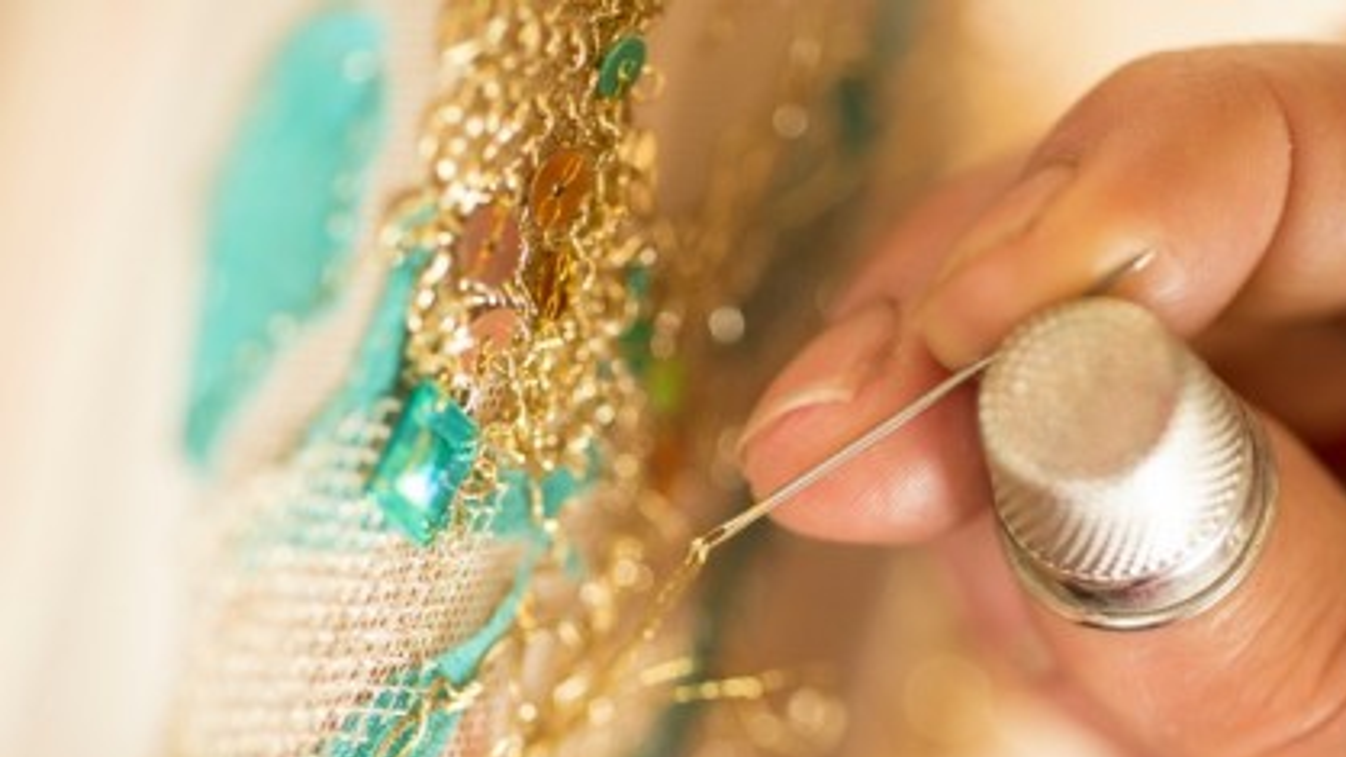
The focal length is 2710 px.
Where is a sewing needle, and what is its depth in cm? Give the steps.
Pixel: (880, 430)
Endpoints: (693, 555), (1151, 252)
Span in the image = sqrt((1151 - 693)^2 + (555 - 252)^2) = 549 px
Physical span ≈ 3.3 cm
Depth = focal length * physical span / span in the image = 2710 * 3.3 / 549 = 16.3 cm
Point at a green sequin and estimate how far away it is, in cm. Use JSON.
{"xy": [426, 462], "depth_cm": 15.0}
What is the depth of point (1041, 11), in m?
0.220
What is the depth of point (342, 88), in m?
0.145
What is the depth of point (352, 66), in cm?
14.6
